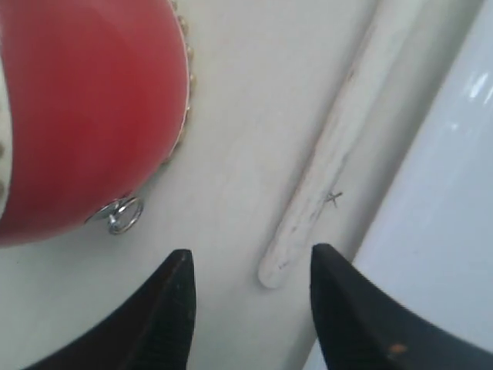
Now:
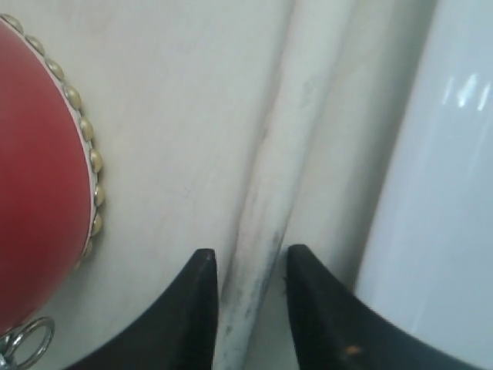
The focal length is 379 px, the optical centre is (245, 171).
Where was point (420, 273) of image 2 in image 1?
[437, 189]
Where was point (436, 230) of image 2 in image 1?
[456, 157]
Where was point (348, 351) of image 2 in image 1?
on the gripper
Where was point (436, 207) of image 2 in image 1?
[459, 139]
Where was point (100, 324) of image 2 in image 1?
[164, 220]
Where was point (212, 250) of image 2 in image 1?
on the gripper
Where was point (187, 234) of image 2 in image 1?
[255, 149]
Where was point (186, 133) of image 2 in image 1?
[267, 67]
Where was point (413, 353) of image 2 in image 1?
on the gripper
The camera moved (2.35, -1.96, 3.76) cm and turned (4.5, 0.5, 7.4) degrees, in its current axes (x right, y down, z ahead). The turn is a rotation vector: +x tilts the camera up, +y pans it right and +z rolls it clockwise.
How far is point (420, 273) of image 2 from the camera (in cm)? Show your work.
In image 1: (437, 189)
Lens distortion: small
Without the rotation = (437, 189) rotated by (-4.5, -0.5, -7.4) degrees = (436, 194)
Parallax in y = 194 − 273 = -79 px
Pixels from centre = 194 − 171 = 23 px
Depth = (focal length × move down − pixels from centre × move ahead) ÷ parallax = (379 × (-1.96) − 23 × 3.76) ÷ (-79) = (-742.84 − 86.48) ÷ (-79) = -829.32 ÷ (-79) = 10.5 cm
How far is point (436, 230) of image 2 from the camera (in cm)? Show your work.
In image 1: (456, 157)
Lens distortion: small
Without the rotation = (456, 157) rotated by (-4.5, -0.5, -7.4) degrees = (450, 160)
Parallax in y = 160 − 230 = -70 px
Pixels from centre = 160 − 171 = -11 px
Depth = (focal length × move down − pixels from centre × move ahead) ÷ parallax = (379 × (-1.96) − (-11) × 3.76) ÷ (-70) = (-742.84 − (-41.36)) ÷ (-70) = -701.48 ÷ (-70) = 10.0 cm
